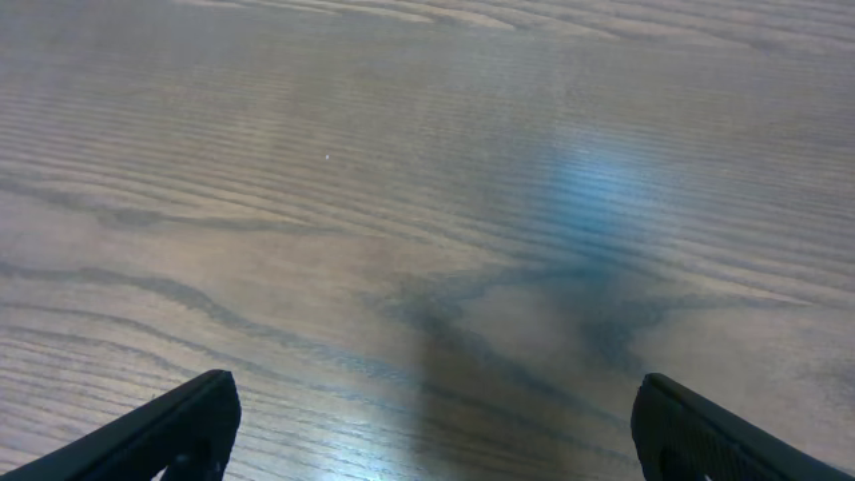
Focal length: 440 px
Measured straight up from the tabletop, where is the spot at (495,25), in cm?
Its height is 0.0 cm.
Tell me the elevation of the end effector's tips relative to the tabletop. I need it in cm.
I'd estimate 12.3 cm.
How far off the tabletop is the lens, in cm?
The camera is at 22.4 cm.
